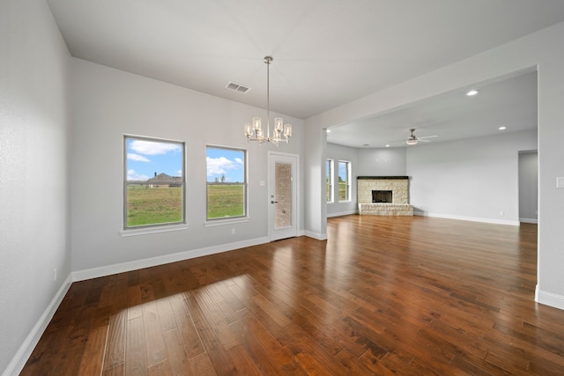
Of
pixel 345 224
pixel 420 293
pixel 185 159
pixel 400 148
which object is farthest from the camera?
pixel 400 148

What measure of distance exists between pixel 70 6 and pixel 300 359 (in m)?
3.89

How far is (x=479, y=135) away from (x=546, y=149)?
20.9ft

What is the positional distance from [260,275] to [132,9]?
3476mm

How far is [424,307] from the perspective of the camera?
2.25 meters

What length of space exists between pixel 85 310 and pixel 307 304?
7.95 feet

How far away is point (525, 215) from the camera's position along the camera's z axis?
7117 millimetres

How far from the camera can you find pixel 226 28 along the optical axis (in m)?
2.32

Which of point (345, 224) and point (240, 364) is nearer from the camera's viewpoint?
point (240, 364)

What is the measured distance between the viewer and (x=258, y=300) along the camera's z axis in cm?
239

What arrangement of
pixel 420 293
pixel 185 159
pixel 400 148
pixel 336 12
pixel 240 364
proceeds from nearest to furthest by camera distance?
pixel 240 364 < pixel 336 12 < pixel 420 293 < pixel 185 159 < pixel 400 148

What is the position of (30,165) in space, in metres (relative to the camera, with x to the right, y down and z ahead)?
(-2.11, -0.18, 1.72)

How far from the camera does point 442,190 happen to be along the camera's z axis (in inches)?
326

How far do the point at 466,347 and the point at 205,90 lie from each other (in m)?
4.80

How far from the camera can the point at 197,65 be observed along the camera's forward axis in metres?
3.03

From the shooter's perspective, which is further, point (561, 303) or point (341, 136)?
point (341, 136)

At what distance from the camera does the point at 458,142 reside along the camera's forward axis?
786cm

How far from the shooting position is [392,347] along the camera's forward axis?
1.69 meters

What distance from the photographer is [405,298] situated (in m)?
2.42

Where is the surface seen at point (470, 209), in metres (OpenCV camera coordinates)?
(6.99, 0.79, 7.60)

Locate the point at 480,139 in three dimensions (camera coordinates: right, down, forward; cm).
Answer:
(715, -174, 737)

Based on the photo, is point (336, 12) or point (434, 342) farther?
point (336, 12)

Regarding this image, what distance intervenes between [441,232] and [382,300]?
4.66 m
